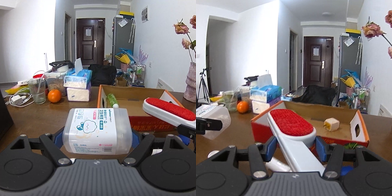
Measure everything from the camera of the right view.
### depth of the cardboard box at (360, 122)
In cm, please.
34.9 centimeters.

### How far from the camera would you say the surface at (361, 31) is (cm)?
Maybe 238.5 centimeters.

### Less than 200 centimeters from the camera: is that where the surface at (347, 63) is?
No

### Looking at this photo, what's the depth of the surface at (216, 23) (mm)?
That's 2957 millimeters.

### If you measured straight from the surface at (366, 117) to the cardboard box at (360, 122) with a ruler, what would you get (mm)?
Estimated: 235 millimeters.

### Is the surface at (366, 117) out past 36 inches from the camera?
No

